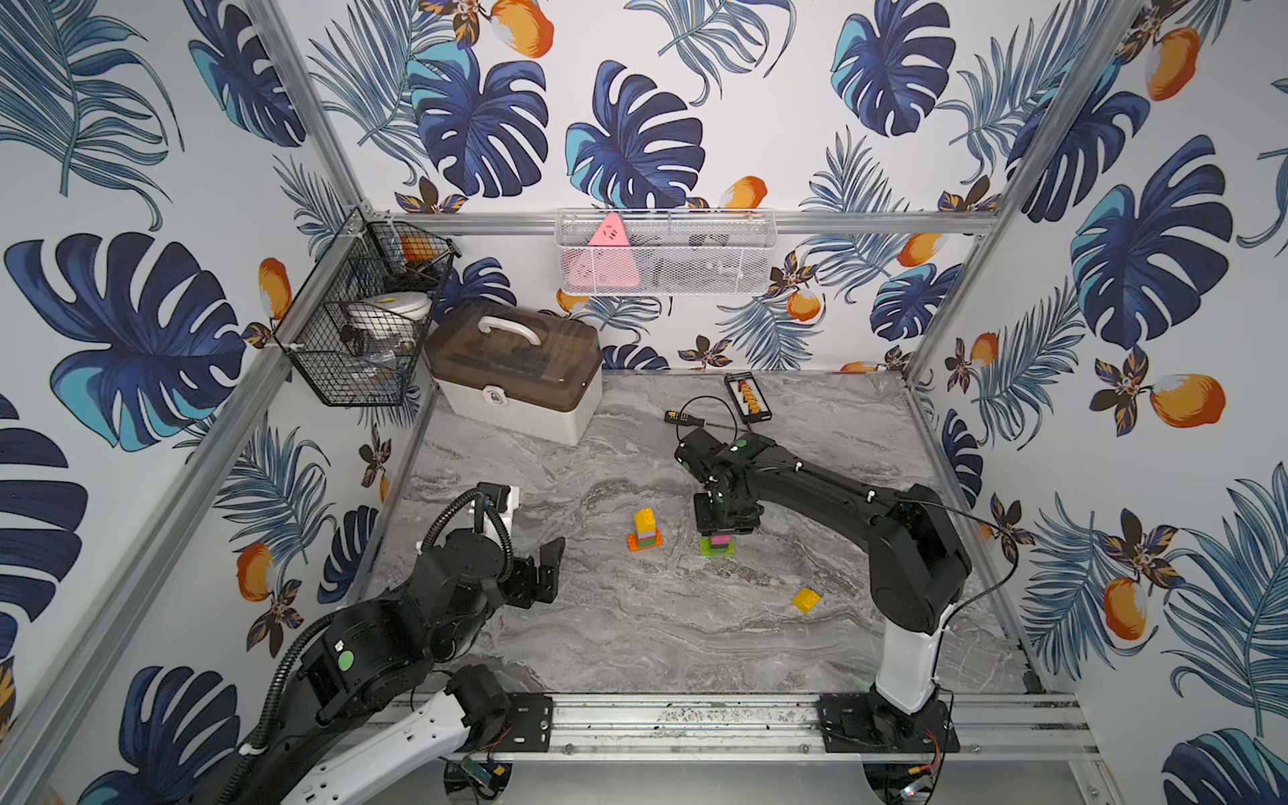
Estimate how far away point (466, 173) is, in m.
0.897
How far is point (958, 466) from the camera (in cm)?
110.0
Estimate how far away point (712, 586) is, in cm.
90.0
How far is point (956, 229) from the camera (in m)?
0.972
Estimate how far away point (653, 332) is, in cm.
117.8
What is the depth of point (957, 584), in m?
0.520
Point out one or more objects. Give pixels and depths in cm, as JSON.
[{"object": "orange flat lego plate", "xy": [651, 539], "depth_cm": 91.6}, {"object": "black board yellow connectors", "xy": [747, 394], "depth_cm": 116.8}, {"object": "pink triangle card", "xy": [608, 261], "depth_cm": 88.5}, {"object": "white object in basket", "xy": [394, 313], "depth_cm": 81.1}, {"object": "black wire basket", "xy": [352, 332], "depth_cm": 95.2}, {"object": "white box brown lid", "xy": [523, 368], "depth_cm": 99.9}]
